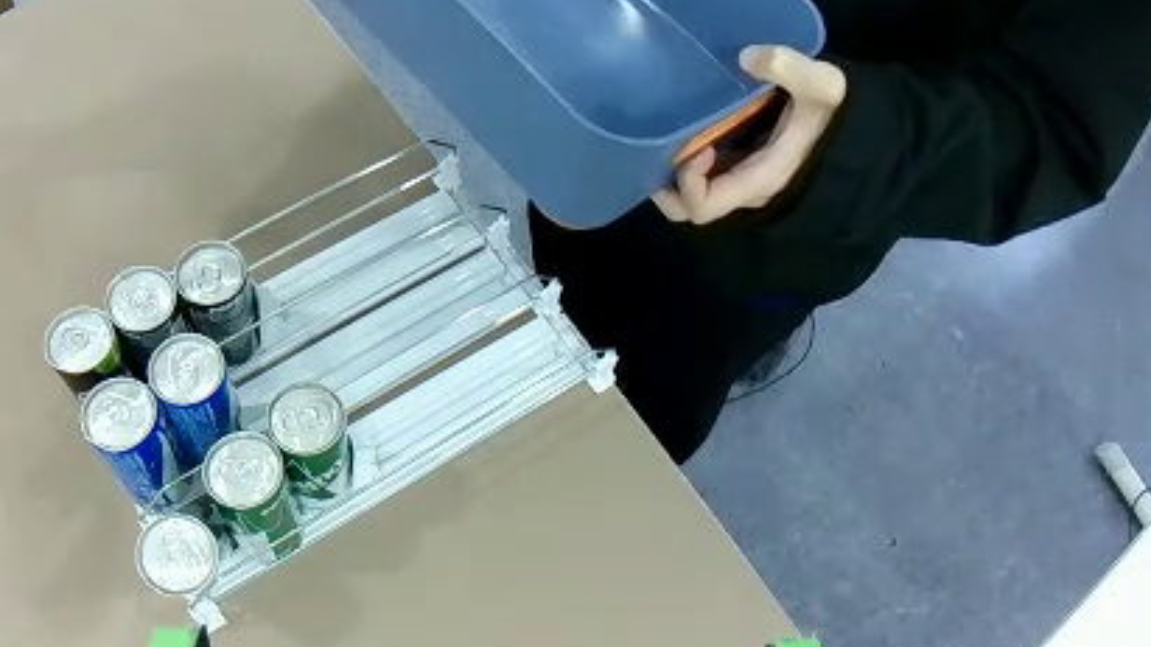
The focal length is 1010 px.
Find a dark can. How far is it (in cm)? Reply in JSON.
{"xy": [219, 295], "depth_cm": 68.9}
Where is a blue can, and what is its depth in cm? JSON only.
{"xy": [119, 415], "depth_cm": 62.9}
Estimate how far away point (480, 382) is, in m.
0.805
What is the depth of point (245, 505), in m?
0.615
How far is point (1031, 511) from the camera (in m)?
1.773
